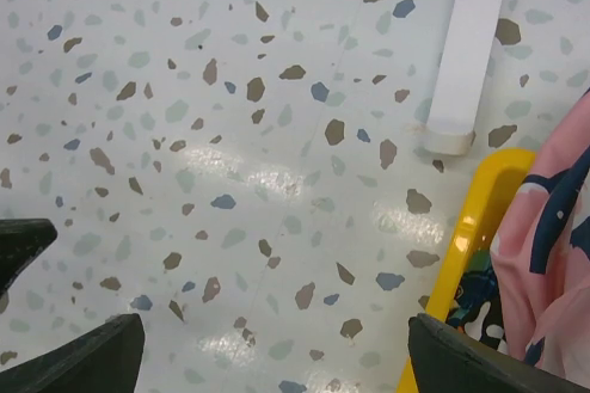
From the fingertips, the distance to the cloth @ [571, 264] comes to 12.1 centimeters.
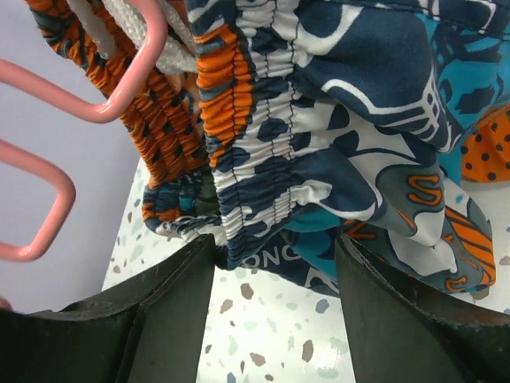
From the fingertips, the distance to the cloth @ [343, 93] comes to 7.7 centimeters.
